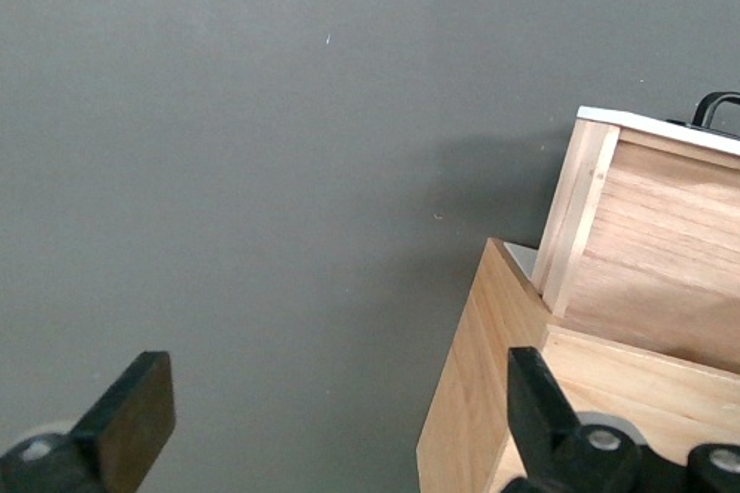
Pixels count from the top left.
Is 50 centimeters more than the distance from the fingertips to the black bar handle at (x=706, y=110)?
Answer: yes
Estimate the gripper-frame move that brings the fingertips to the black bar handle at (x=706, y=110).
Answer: right by 24.9 centimeters, then up by 8.3 centimeters, then forward by 26.2 centimeters
